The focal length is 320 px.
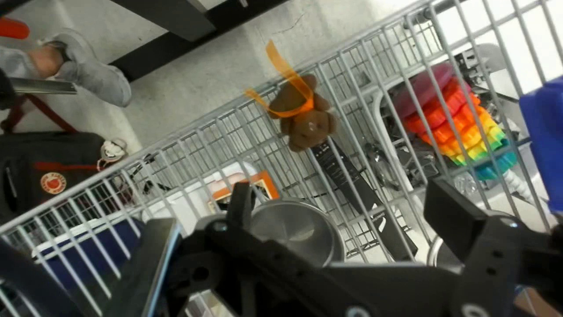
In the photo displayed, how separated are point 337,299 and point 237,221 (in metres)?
0.06

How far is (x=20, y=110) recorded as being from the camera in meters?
1.00

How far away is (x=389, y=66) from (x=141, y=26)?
72.6cm

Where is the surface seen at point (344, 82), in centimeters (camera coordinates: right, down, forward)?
(16.6, -20.6, 86.4)

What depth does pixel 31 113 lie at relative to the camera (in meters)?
1.01

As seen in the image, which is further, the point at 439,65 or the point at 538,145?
the point at 439,65

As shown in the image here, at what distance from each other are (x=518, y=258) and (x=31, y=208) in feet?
3.69

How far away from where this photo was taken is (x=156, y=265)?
89 millimetres

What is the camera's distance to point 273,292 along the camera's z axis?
85 mm

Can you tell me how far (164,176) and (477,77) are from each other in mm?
879

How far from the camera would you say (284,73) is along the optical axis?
262 mm

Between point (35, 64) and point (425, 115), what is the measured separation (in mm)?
876

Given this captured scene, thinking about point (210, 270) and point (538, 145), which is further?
point (538, 145)

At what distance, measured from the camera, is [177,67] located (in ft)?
3.20

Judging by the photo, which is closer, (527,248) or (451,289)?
(451,289)

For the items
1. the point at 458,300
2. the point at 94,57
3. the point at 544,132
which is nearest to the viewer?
the point at 458,300

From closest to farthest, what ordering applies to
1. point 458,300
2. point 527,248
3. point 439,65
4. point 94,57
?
1. point 458,300
2. point 527,248
3. point 439,65
4. point 94,57

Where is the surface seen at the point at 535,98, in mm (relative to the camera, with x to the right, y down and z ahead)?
(187, -45, 239)

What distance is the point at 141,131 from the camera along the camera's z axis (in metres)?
1.02

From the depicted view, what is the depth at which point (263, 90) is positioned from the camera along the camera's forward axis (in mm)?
270

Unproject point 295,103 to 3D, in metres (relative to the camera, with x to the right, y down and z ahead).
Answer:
(0.011, -0.045, 0.259)

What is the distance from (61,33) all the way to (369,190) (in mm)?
905

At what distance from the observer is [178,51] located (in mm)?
926
